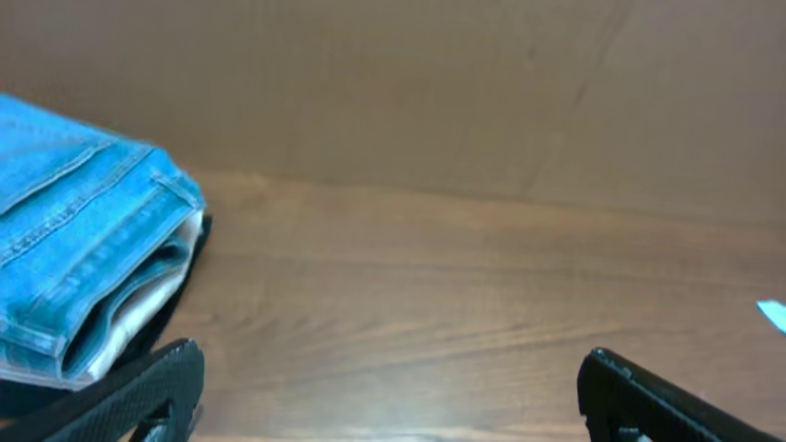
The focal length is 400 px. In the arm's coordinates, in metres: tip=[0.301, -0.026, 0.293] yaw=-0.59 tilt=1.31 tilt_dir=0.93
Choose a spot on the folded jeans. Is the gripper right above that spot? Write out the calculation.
Folded jeans: at (74, 246)
Going straight down, the gripper lands: below the picture
Error right in the picture ≈ -0.216 m
Error up in the picture ≈ 0.166 m
Picture right, in the arm's axes = (cos(yaw), sin(yaw)) = (cos(-0.59), sin(-0.59)) = (0.831, -0.556)
Picture up, in the arm's axes = (-sin(yaw), cos(yaw)) = (0.556, 0.831)
Move = error right × picture right + error up × picture up = -0.216 × (0.831, -0.556) + 0.166 × (0.556, 0.831) = (-0.087, 0.258) m
Target = tip + move = (0.301, -0.026) + (-0.087, 0.258) = (0.214, 0.232) m
Distance to move = √((-0.087)² + 0.258²) = 0.272 m
Lined up (within 0.02 m)? 0.272 ≥ 0.02, so no
